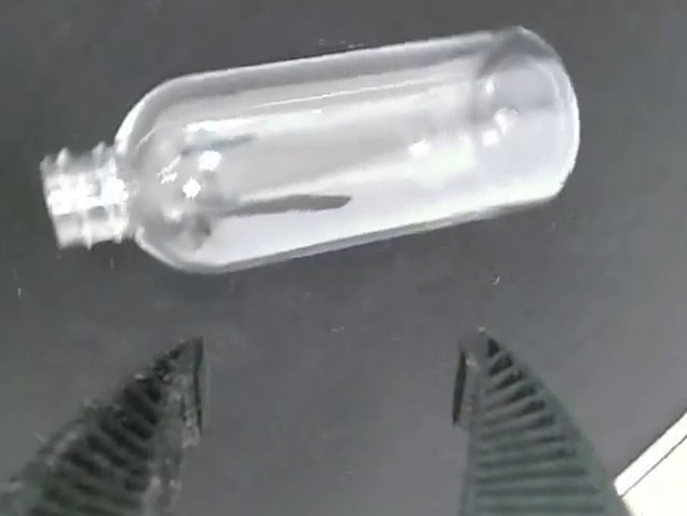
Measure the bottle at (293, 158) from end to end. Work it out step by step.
Physical size ~ 14.1 cm
Opposite edges: (45, 200), (576, 111)
Size in the image = sqrt((576 - 45)**2 + (200 - 111)**2) = 538 px
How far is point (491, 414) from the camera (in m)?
0.108
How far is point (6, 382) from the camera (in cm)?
16.7
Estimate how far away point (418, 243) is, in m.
0.192
